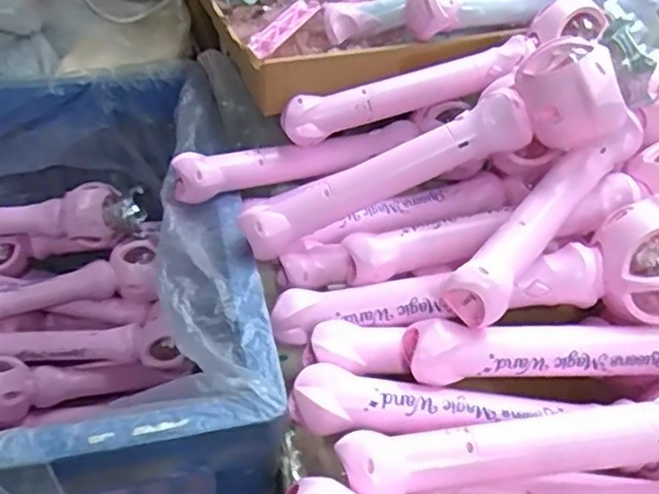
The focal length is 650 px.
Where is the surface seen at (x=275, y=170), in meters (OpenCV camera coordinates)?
(-0.055, -0.077, 0.655)

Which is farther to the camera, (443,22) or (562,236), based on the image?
(443,22)

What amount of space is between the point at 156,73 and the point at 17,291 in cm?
33.8

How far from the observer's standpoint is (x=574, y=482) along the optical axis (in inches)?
17.20

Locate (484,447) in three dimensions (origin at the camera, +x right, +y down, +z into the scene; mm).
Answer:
(99, 127, 412)

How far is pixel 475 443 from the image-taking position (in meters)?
0.41

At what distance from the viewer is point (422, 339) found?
0.46m

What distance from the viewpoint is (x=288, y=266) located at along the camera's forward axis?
0.57 metres

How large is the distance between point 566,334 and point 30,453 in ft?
1.24

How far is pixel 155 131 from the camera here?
0.90 meters

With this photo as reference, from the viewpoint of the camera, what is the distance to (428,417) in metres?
0.46

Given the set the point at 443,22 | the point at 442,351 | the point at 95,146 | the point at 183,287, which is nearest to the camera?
the point at 442,351

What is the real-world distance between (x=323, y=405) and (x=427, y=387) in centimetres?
7.8

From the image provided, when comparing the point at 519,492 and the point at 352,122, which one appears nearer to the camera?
the point at 519,492

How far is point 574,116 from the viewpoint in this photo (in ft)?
1.62

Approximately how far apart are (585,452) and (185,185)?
40.9 cm

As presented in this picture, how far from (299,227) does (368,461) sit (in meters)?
0.22

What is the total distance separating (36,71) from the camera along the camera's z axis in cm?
87.5

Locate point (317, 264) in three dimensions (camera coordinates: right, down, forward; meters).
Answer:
(-0.011, 0.015, 0.579)

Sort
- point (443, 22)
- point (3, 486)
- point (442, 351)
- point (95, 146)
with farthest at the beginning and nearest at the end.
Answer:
point (95, 146), point (443, 22), point (442, 351), point (3, 486)

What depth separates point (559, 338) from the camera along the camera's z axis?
1.582ft

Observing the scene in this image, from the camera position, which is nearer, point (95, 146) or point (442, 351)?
point (442, 351)

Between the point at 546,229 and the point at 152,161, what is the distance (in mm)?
609
